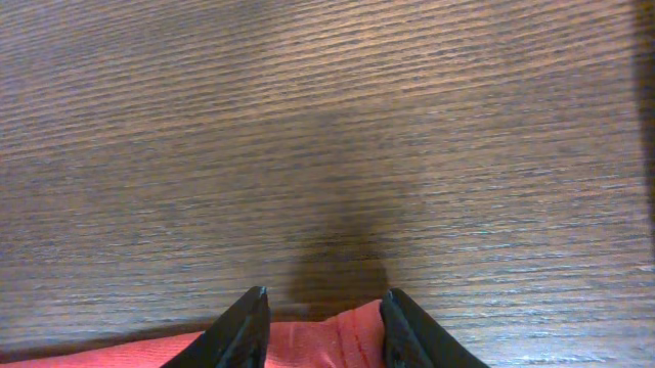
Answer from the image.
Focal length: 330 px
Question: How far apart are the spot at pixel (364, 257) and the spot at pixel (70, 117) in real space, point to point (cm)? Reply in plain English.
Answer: Best guess: 12.2 centimeters.

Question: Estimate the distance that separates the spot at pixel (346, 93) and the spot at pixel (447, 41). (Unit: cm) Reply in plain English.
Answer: Approximately 3.6 centimeters.

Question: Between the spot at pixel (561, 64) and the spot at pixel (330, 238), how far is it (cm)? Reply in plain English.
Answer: Roughly 8.7 centimeters.

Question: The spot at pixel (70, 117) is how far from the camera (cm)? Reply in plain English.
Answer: Around 12.5 centimeters.

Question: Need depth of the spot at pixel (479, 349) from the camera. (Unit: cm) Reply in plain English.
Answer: Around 9.5 centimeters.

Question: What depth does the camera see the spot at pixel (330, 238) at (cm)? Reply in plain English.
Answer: The camera is 10.5 centimeters from the spot at pixel (330, 238).

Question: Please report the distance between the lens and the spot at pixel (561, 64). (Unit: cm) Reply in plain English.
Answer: It's roughly 9.8 centimeters from the lens.

